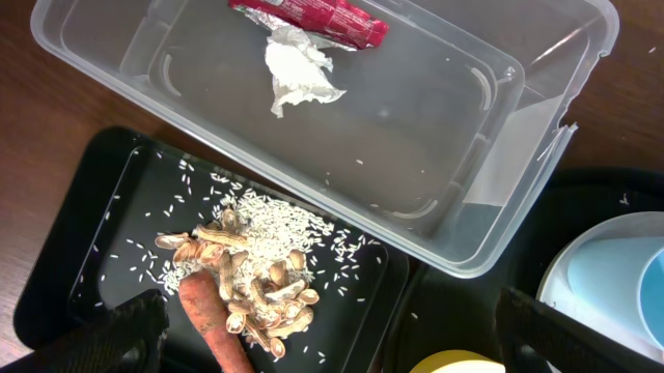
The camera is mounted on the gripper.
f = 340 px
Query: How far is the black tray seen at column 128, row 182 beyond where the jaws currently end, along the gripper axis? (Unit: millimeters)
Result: 203 millimeters.
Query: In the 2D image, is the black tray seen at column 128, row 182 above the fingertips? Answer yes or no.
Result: Yes.
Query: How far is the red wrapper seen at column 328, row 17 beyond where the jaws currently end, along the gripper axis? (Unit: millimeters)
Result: 260 millimeters.
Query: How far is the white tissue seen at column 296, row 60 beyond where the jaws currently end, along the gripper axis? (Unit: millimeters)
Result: 204 millimeters.
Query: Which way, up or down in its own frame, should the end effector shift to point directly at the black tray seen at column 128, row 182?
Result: Down.
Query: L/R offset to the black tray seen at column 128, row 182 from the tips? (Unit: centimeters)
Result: 18.5 centimeters left.
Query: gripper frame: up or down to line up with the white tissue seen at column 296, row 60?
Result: Up.
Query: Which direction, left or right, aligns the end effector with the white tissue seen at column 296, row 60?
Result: Left.
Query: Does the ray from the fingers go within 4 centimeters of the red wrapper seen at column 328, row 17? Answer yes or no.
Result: No.
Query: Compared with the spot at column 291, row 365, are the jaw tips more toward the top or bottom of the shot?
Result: Top.
